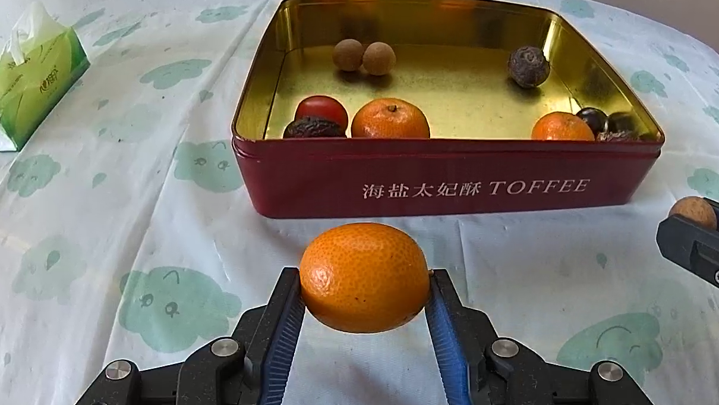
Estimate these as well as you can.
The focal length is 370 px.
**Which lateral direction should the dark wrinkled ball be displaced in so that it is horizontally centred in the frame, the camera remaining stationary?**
Left

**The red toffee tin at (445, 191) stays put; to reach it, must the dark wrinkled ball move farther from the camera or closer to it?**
Closer

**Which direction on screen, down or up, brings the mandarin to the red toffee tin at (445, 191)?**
Up

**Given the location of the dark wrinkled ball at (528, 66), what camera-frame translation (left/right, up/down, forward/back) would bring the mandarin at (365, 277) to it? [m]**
0.128 m right / 0.117 m up / 0.154 m forward

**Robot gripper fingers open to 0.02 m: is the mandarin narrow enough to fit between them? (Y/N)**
N

